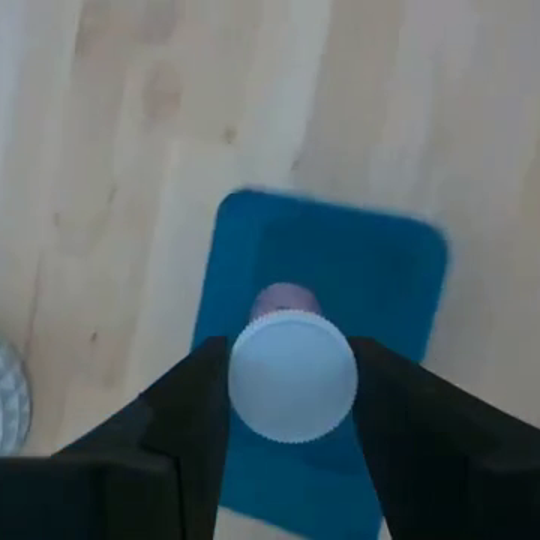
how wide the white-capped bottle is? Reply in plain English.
Measured across, the white-capped bottle comes to 0.03m.
